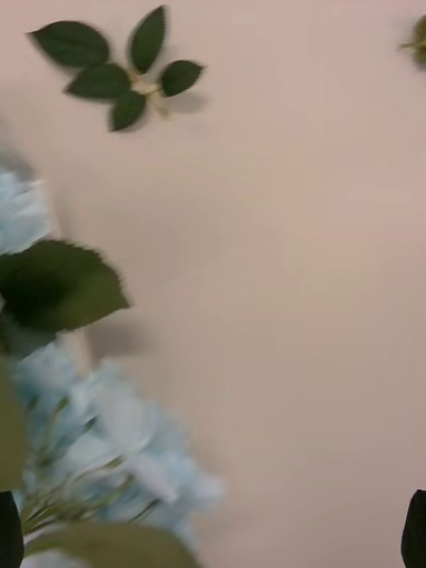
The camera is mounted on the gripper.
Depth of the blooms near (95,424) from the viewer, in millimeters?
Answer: Approximately 279 millimeters
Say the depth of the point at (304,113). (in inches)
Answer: Approximately 17.2 inches
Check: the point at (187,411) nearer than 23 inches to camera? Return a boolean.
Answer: True
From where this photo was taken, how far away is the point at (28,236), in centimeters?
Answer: Approximately 30.1 centimeters
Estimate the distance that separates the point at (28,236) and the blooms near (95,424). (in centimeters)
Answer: Approximately 13.5 centimeters
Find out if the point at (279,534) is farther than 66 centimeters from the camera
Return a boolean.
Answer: False
